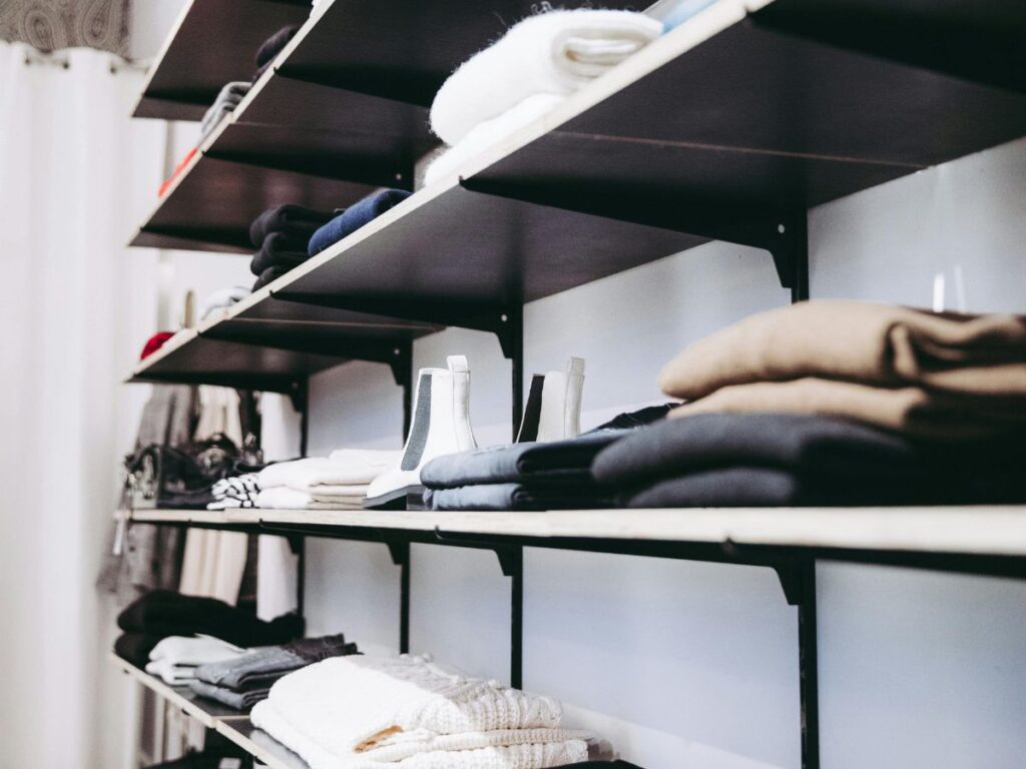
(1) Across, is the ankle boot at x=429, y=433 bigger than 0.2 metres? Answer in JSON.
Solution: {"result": false}
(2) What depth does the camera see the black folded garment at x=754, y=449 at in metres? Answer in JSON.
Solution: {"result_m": 1.42}
